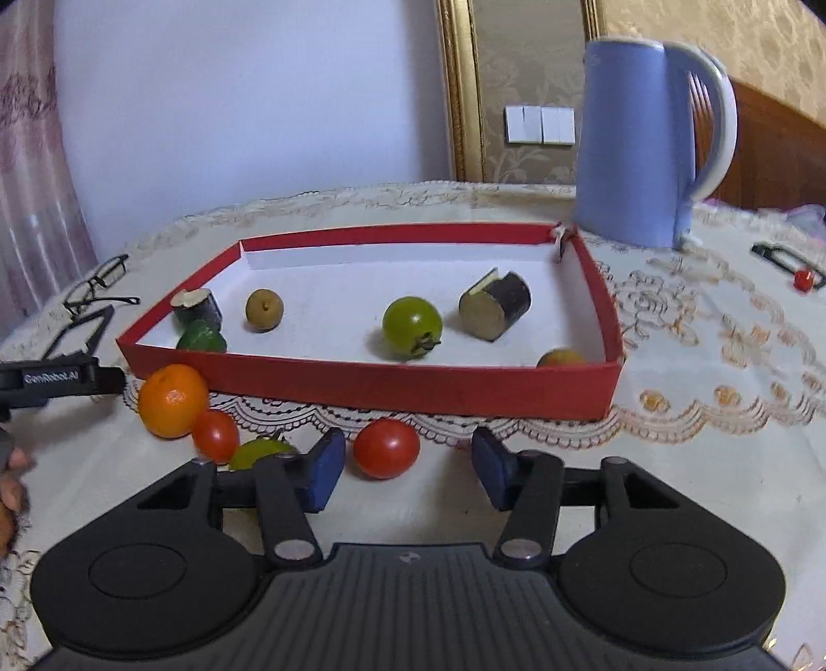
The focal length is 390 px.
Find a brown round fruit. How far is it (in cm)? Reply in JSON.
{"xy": [265, 306], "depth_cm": 25.2}
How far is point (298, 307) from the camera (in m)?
0.288
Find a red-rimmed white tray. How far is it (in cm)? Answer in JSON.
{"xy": [336, 280], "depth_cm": 31.9}
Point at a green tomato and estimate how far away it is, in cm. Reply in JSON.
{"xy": [411, 324], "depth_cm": 20.8}
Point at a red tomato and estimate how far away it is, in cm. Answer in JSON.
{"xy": [385, 448], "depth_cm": 14.8}
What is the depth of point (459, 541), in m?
0.129
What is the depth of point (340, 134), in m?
0.858
